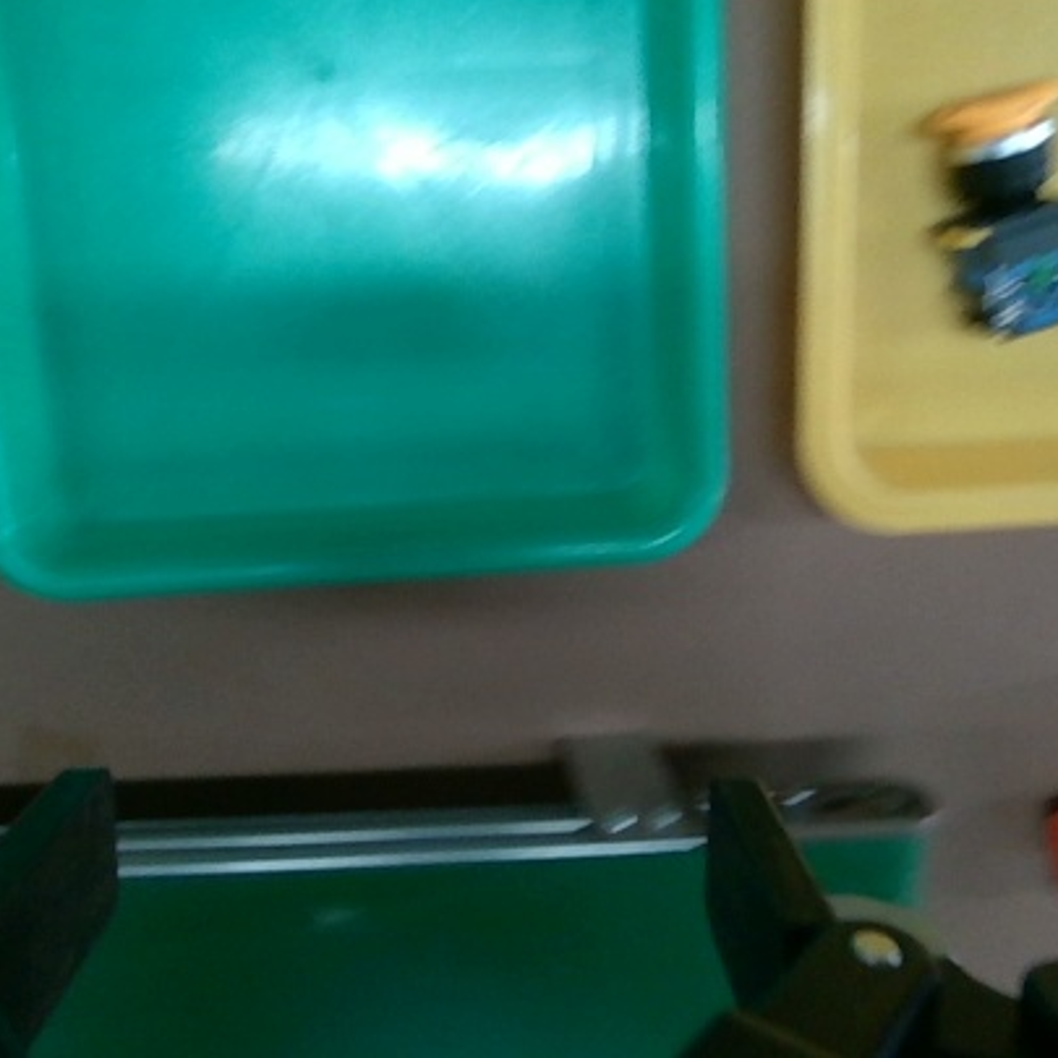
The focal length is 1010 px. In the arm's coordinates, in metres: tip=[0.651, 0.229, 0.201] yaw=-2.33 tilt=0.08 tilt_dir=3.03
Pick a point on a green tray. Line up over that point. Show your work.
Green tray: at (314, 111)
Spot straight below the gripper: (425, 507)
Offset right in the image ~ -0.033 m
Offset up in the image ~ 0.135 m
Image right, in the arm's axes = (cos(yaw), sin(yaw)) = (cos(-2.33), sin(-2.33)) = (-0.688, -0.725)
Image up, in the arm's axes = (-sin(yaw), cos(yaw)) = (0.725, -0.688)
Move = offset right * image right + offset up * image up = -0.033 * (-0.688, -0.725) + 0.135 * (0.725, -0.688) = (0.121, -0.069) m
New position = tip + move = (0.651, 0.229) + (0.121, -0.069) = (0.772, 0.160) m
Distance to move = sqrt(0.121**2 + (-0.069)**2) = 0.139 m
Lined up before the move (within 0.02 m)? 0.139 >= 0.02, so no
